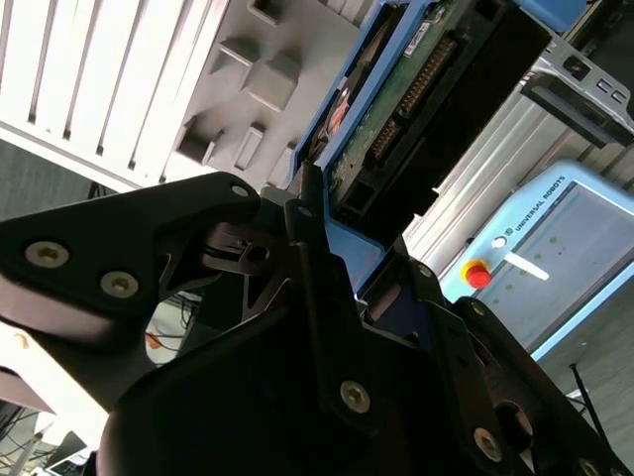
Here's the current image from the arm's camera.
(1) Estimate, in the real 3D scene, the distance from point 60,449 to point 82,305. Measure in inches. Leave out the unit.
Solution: 84.5
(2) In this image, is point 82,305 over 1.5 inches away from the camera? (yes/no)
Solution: yes
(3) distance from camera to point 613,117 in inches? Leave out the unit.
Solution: 11.4
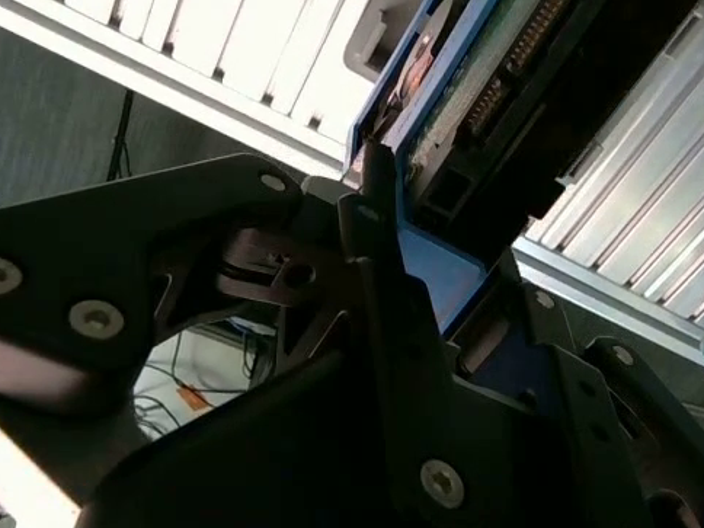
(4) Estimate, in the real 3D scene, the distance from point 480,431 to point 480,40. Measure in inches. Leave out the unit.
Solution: 3.9
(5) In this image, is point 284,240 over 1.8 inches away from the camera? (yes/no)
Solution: yes
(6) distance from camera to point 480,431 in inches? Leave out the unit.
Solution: 3.4
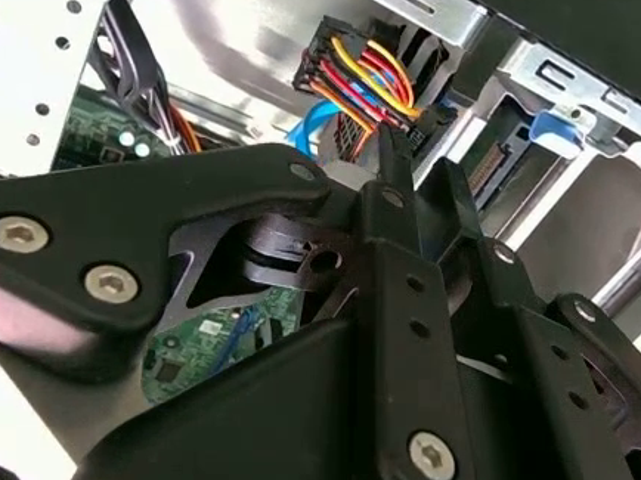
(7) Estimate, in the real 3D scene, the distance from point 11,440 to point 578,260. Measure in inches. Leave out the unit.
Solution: 9.5
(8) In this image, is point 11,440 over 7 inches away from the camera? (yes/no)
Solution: no
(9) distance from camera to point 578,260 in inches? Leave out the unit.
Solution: 10.2
